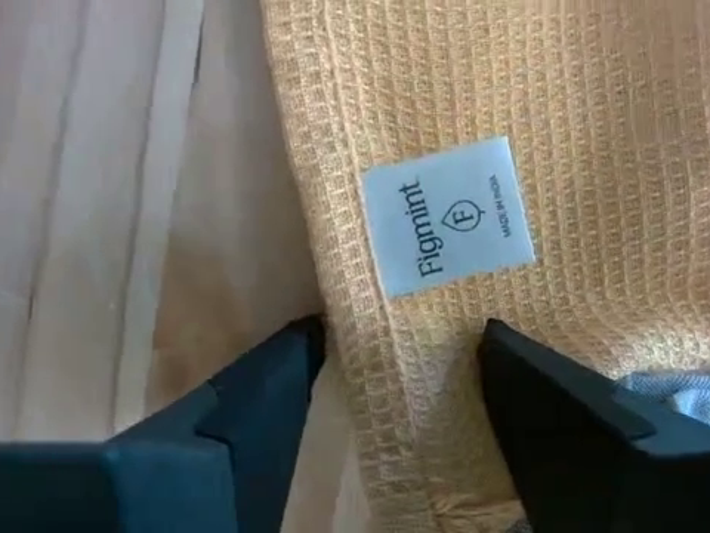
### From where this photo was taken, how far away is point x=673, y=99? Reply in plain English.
From the lens, point x=673, y=99 is about 4.2 inches away.

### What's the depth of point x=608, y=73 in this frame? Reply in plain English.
Point x=608, y=73 lies at roughly 4.2 inches from the camera.

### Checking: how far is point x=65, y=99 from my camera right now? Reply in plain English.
The z-distance from the camera to point x=65, y=99 is 3.6 inches.

